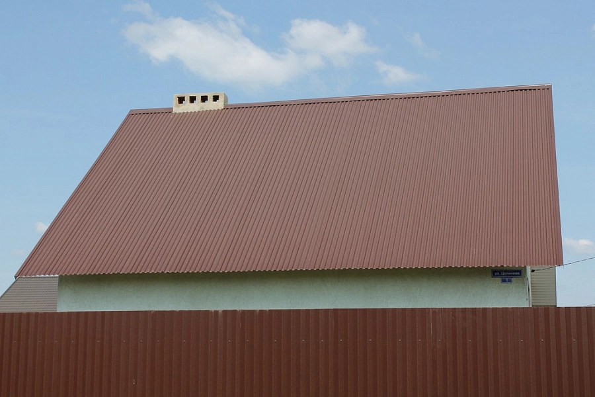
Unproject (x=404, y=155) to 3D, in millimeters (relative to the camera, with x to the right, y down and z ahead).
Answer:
(2961, -1201, 21484)

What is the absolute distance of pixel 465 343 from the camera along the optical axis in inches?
471

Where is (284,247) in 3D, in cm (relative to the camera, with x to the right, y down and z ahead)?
(-31, 117, 1867)

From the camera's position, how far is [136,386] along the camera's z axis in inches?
523

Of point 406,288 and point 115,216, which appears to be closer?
point 406,288

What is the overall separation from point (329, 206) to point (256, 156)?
3.85 m

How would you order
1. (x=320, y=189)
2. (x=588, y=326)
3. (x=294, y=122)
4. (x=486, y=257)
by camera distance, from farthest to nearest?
(x=294, y=122)
(x=320, y=189)
(x=486, y=257)
(x=588, y=326)

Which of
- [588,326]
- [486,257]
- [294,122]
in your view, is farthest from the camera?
[294,122]

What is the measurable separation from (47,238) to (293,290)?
7048 millimetres

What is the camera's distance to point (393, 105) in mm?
24250

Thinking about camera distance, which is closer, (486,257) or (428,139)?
(486,257)

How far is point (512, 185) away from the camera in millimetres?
19234

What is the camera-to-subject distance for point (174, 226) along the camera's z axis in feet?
66.5

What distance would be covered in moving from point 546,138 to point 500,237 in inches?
174

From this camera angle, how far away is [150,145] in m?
24.5

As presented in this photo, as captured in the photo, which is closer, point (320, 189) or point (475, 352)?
point (475, 352)

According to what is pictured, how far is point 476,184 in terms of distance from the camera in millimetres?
19609

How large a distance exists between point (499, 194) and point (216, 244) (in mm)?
7081

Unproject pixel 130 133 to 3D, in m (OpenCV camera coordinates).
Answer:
(-5.46, -2.11, 25.36)

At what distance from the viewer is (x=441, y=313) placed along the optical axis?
12.1 m

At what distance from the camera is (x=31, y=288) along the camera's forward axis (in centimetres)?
4803

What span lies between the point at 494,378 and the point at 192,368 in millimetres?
4934

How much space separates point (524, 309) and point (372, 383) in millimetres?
2634
